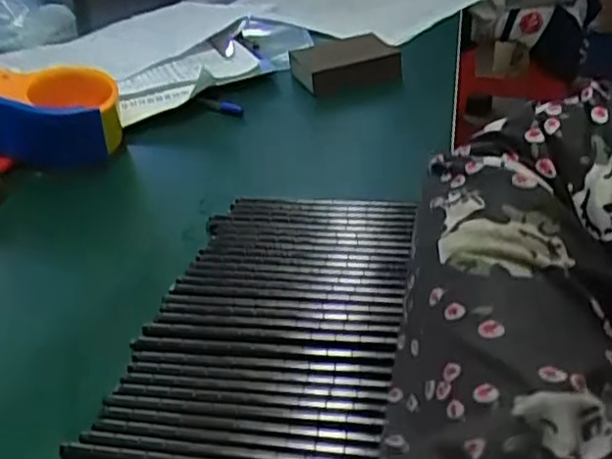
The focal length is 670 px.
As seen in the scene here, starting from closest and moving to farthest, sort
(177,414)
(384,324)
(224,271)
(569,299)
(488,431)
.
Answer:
1. (488,431)
2. (569,299)
3. (177,414)
4. (384,324)
5. (224,271)

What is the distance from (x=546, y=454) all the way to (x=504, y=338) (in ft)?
0.142

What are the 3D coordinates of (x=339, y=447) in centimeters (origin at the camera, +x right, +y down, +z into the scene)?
(1.6, 10.3, 31.4)

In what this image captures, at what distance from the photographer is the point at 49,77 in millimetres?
586

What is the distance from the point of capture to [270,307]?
0.399 m

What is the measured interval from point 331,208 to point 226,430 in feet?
0.644

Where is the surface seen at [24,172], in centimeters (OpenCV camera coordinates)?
(-24.3, -4.9, 57.4)

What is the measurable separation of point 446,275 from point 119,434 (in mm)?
186

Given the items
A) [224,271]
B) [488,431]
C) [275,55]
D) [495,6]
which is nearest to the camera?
[488,431]

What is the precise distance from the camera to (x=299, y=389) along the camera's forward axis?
0.346 m

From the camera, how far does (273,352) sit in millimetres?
368

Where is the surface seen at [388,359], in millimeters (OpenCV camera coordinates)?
(44, 69, 356)

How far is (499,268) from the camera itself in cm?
24.2

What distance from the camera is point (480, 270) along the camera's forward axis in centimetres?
24.5

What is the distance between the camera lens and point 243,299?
1.333ft

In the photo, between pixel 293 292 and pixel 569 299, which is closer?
pixel 569 299

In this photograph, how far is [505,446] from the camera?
0.197 meters

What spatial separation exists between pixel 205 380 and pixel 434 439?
0.170 metres

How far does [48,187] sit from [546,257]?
0.465 meters

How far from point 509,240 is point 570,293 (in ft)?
0.093

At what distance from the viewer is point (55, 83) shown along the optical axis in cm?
59.0

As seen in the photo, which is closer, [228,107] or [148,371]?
[148,371]

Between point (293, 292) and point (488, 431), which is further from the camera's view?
point (293, 292)
